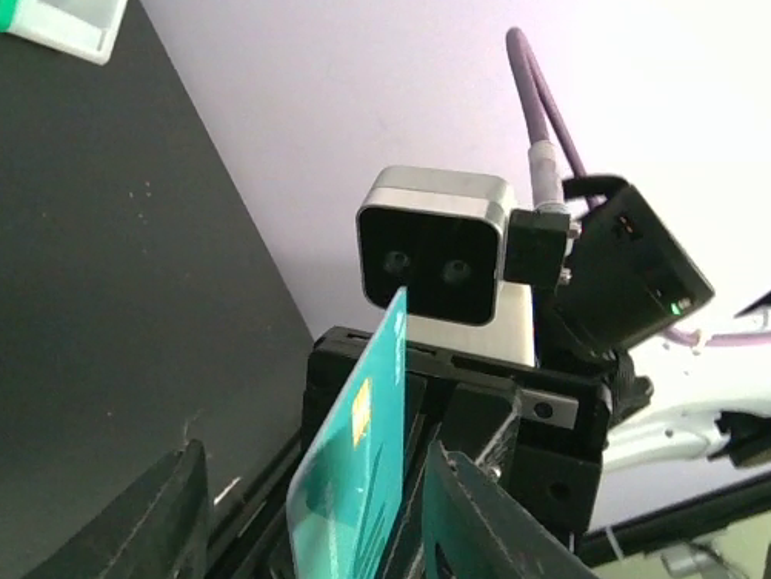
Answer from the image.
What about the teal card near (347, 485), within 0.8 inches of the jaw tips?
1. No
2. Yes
2. Yes
